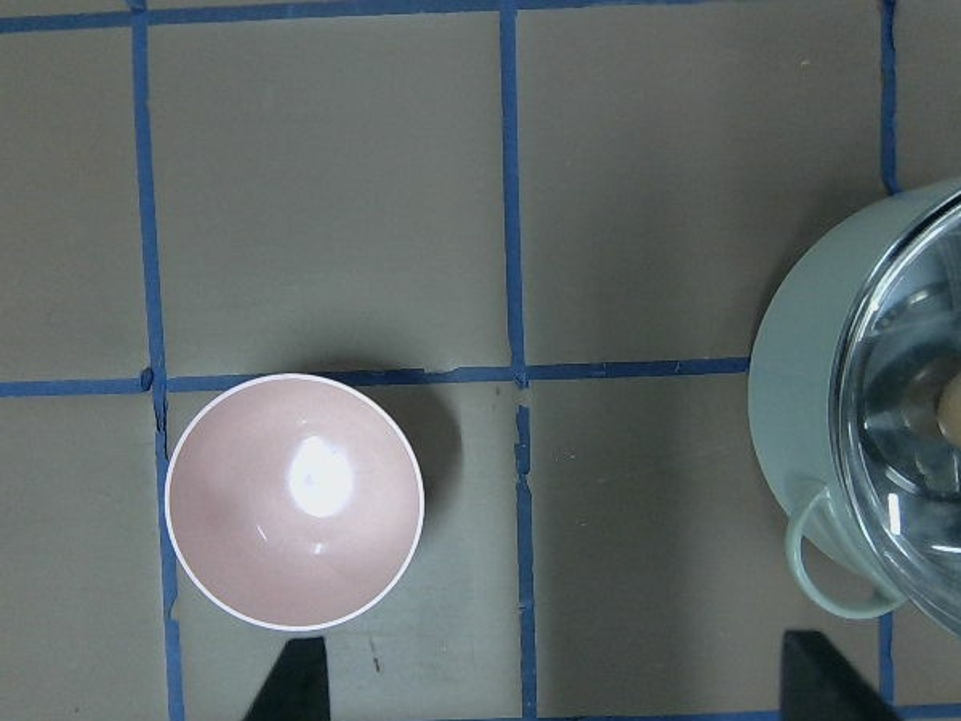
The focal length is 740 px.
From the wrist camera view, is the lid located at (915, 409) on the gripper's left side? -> no
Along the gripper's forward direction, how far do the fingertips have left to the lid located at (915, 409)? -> Estimated 244mm.
